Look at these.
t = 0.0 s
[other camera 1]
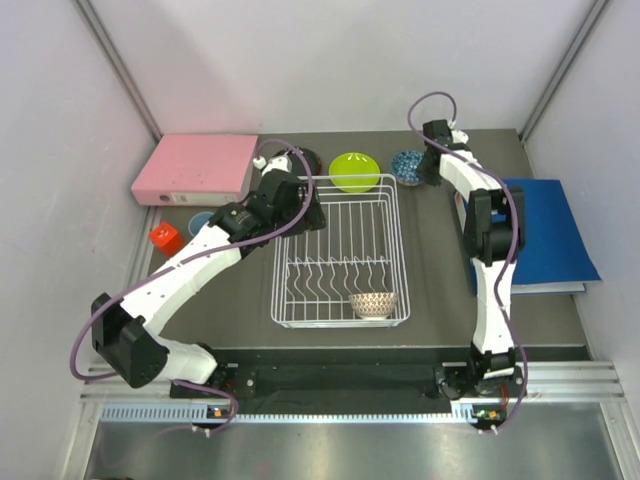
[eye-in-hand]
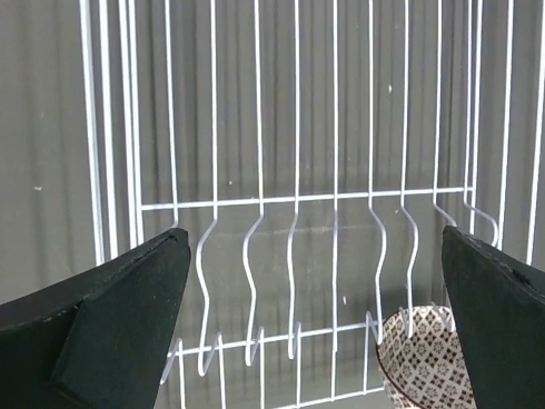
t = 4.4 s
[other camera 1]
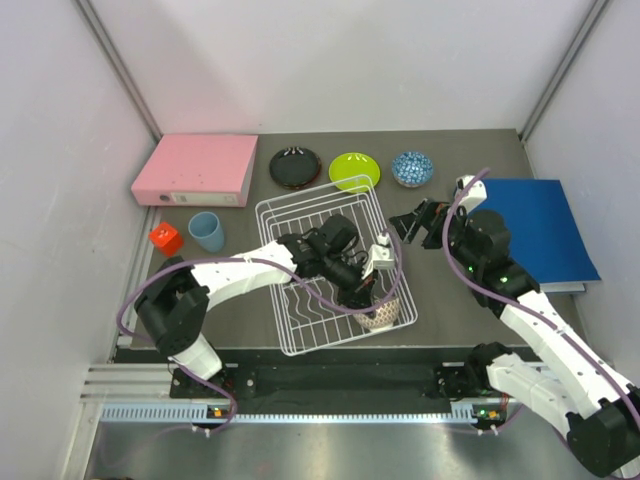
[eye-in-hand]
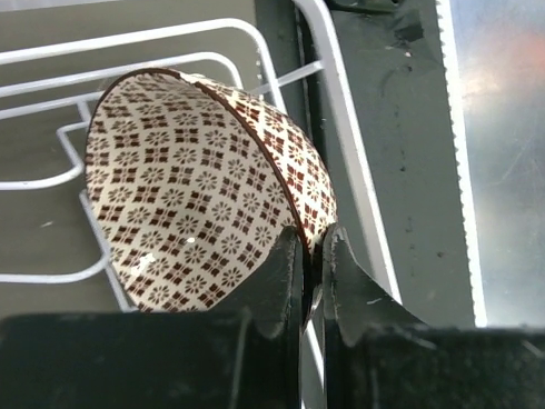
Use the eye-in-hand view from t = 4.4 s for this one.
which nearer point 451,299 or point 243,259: point 243,259
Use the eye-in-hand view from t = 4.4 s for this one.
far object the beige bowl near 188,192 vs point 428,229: point 428,229
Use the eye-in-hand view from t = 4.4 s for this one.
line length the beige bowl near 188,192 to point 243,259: 3.8 centimeters
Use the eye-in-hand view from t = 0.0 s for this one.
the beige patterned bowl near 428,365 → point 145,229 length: 25.8 centimeters
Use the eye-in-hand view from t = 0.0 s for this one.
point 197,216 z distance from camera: 33.6 centimeters
